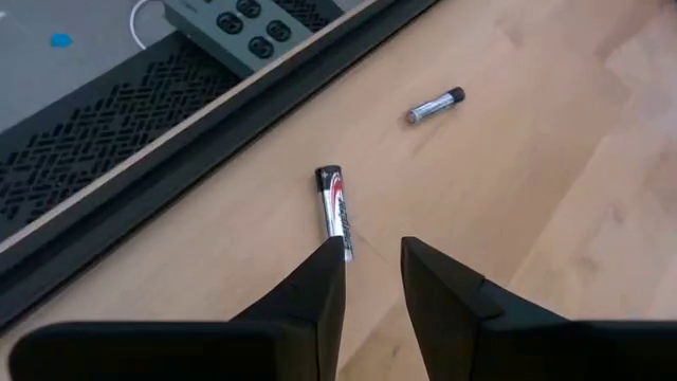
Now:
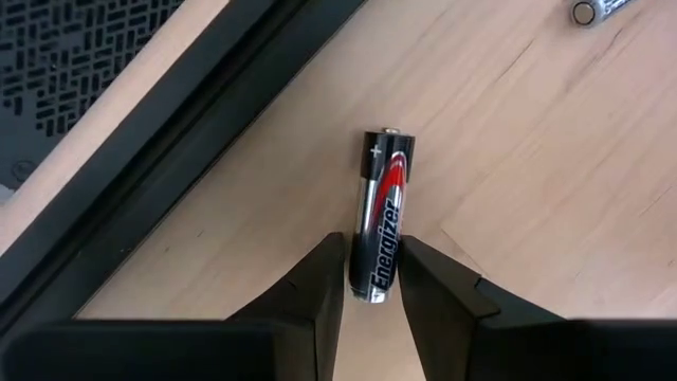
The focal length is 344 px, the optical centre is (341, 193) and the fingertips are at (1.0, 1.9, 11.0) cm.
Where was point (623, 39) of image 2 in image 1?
[436, 131]
